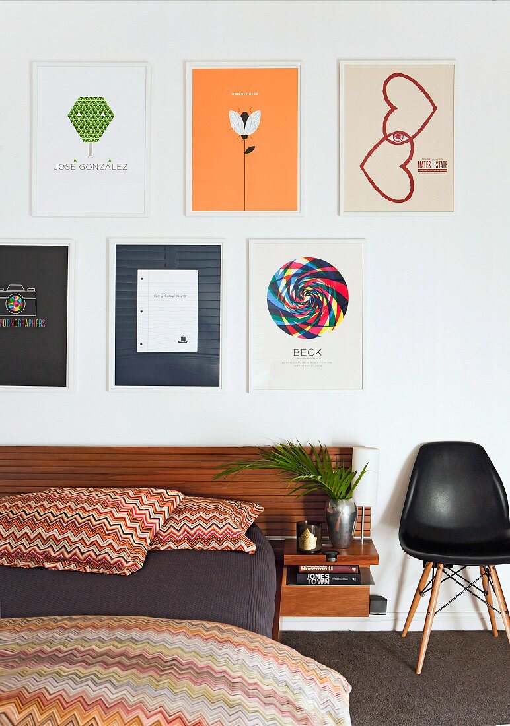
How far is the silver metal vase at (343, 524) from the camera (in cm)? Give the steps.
Opposite edges: (340, 499), (342, 549)
Actual size ≈ 22.4 cm
Size in the image = √((342 − 340)² + (549 − 499)²) = 50 px
Focal length ≈ 540 px
Depth = focal length × actual size / size in the image = 540 × 22.4 / 50 = 241.9 cm
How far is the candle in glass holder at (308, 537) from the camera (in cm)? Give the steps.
Opposite edges: (308, 521), (308, 554)
Actual size ≈ 14.5 cm
Size in the image = 554 − 521 = 33 px
Depth = focal length × actual size / size in the image = 540 × 14.5 / 33 = 237.3 cm
